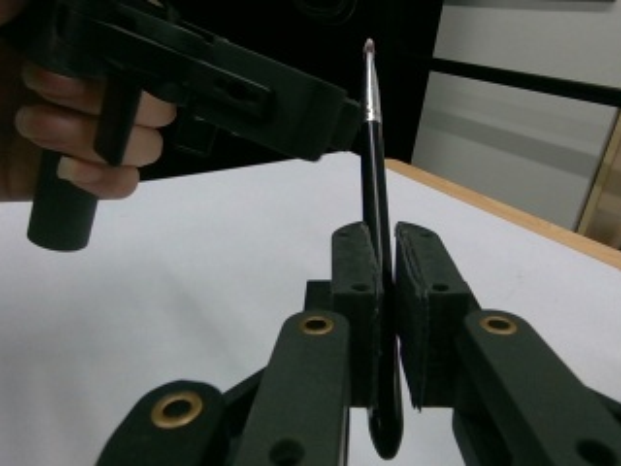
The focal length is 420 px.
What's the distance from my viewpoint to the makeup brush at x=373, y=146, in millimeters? 117 millimeters
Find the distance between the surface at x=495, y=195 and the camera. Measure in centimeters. 158.2 centimeters
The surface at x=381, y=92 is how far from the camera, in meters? 1.516 meters
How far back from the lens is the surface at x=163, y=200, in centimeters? 45.9 centimeters
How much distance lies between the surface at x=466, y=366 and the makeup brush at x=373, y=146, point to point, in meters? 0.069 meters
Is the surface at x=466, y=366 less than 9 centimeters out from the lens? Yes
